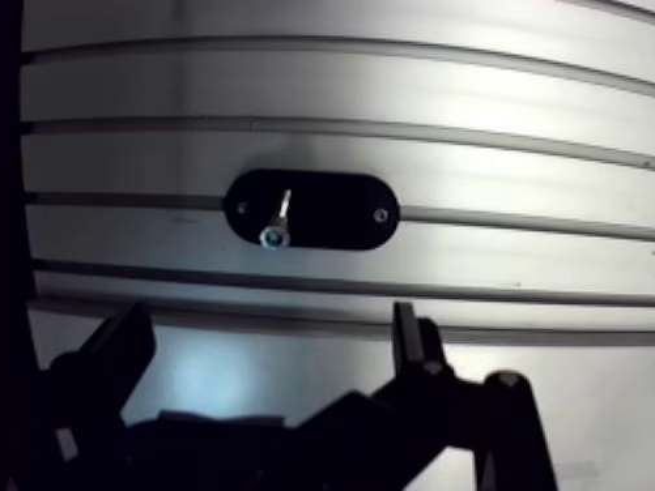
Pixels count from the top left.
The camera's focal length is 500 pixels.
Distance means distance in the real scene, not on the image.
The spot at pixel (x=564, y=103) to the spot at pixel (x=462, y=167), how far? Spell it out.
eight centimetres
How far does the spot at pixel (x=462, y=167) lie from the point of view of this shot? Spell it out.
twenty-nine centimetres
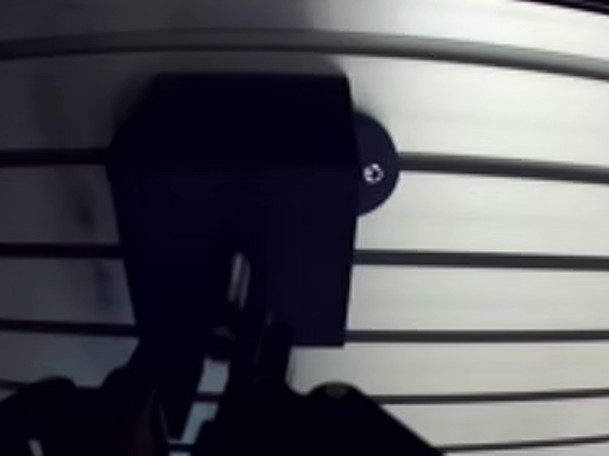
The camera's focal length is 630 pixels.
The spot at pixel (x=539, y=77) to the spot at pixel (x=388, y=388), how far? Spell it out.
nineteen centimetres
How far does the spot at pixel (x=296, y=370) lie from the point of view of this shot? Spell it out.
thirty-two centimetres
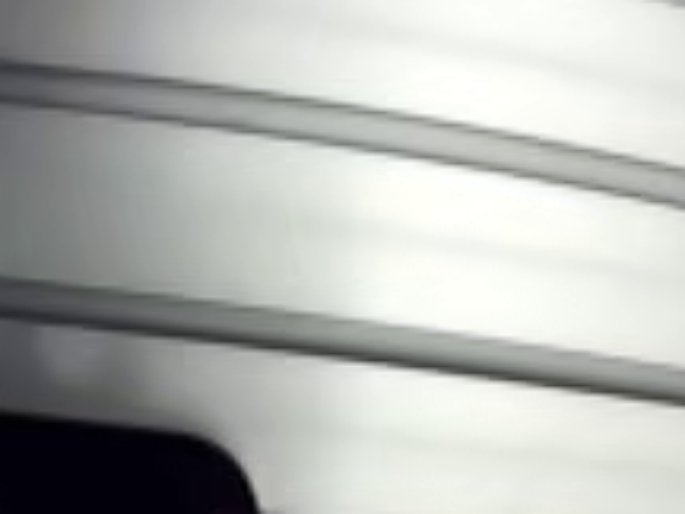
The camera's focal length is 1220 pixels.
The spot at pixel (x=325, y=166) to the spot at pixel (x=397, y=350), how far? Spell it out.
four centimetres
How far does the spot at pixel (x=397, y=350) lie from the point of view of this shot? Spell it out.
twenty-seven centimetres
